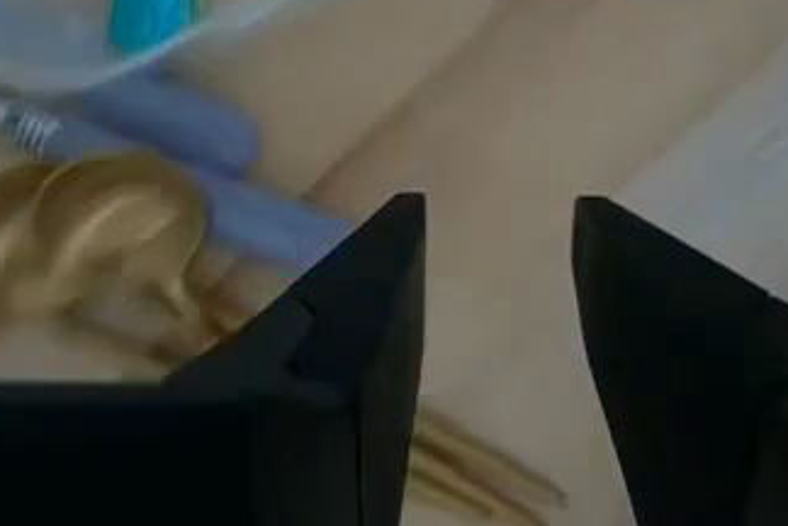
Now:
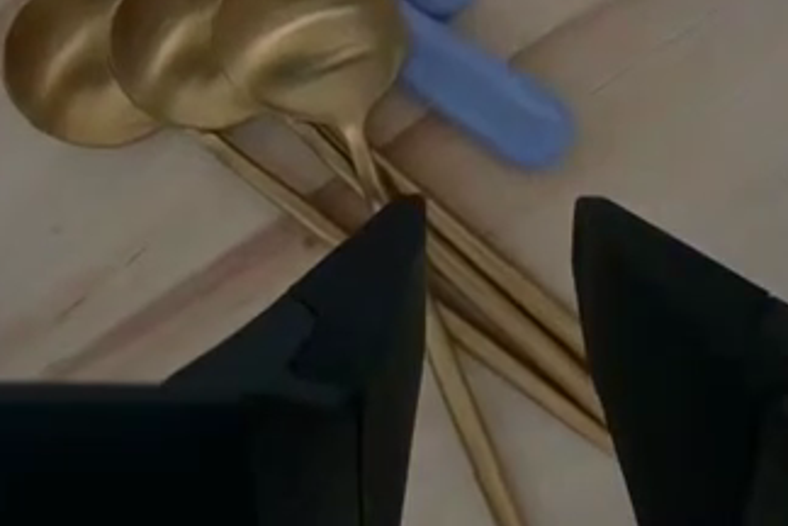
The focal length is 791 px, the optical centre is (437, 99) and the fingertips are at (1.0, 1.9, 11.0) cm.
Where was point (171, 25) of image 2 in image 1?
out of view
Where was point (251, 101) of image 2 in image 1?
[80, 280]
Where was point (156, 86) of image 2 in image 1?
out of view
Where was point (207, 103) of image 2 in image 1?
[41, 290]
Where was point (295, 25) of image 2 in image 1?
[106, 211]
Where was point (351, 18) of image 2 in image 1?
[154, 195]
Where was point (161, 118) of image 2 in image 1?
[0, 312]
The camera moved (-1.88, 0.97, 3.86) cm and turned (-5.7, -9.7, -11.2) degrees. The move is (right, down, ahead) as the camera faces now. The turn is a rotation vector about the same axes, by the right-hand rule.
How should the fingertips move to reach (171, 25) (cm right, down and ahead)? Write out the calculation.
Same point in image 1: out of view, so can't triangulate
Depth by eye ≈ 16.0 cm
Right of the camera = (x - centre x) · depth / focal length = (171 - 437) · 16.0 / 791 = -5.4 cm
Down from the camera = (y - centre y) · depth / focal length = (25 - 99) · 16.0 / 791 = -1.5 cm
From the fingertips = (right, down, depth) - fingertips = (-5.4, -1.5, 16.0) - (1.0, 1.9, 11.0) = (-6.4, -3.4, 5.0) cm
Between the fingers? no
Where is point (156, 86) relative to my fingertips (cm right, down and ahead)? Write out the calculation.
Same point in image 1: out of view, so can't triangulate
Depth by eye ≈ 16.2 cm
Right of the camera = (x - centre x) · depth / focal length = (156 - 437) · 16.2 / 791 = -5.8 cm
Down from the camera = (y - centre y) · depth / focal length = (86 - 99) · 16.2 / 791 = -0.3 cm
From the fingertips = (right, down, depth) - fingertips = (-5.8, -0.3, 16.2) - (1.0, 1.9, 11.0) = (-6.8, -2.2, 5.2) cm
Between the fingers? no
